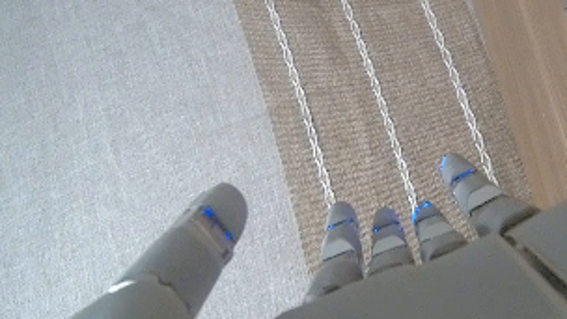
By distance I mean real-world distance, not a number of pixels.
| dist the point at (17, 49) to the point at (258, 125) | 43 centimeters. |
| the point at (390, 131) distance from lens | 54 centimeters. |
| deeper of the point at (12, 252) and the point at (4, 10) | The point at (4, 10). |
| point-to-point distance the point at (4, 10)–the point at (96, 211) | 37 centimeters. |
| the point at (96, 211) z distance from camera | 66 centimeters. |
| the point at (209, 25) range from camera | 67 centimeters. |
